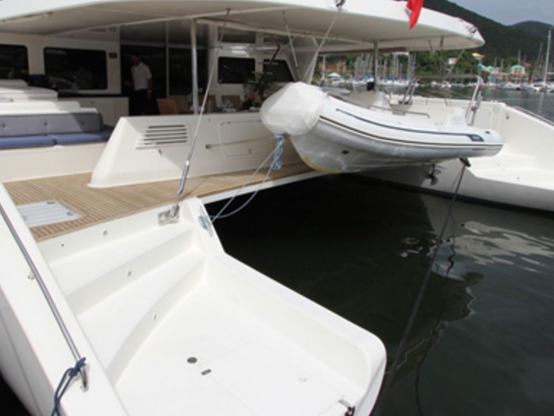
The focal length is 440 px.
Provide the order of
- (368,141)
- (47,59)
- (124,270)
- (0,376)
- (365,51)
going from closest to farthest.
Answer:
1. (0,376)
2. (124,270)
3. (368,141)
4. (47,59)
5. (365,51)

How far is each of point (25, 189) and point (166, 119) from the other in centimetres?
154

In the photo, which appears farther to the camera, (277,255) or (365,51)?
(365,51)

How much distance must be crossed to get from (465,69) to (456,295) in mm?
13203

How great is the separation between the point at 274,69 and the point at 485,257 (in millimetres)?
4791

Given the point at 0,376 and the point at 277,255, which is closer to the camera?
the point at 0,376

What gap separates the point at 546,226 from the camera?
6.87 metres

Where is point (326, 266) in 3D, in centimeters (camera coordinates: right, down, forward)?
(54, 63, 509)

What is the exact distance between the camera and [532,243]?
6.21 metres

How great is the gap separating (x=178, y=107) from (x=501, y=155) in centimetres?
568

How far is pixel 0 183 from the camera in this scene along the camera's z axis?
218cm

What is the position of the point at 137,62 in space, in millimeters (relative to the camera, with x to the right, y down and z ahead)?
(-2163, -2254, 6400)

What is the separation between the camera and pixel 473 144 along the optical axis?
575 cm

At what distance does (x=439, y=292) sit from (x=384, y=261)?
2.50 feet

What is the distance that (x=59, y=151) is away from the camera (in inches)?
176

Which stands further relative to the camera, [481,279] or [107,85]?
[107,85]

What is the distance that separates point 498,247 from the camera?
603 centimetres

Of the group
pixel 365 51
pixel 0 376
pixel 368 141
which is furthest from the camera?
pixel 365 51

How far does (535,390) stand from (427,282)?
5.56 feet

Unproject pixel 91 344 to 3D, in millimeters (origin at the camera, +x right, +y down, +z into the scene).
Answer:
(-805, 584, 1878)

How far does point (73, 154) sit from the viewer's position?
4590 mm

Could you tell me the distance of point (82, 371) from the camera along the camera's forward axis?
1.69 meters

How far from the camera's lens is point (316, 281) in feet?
15.5
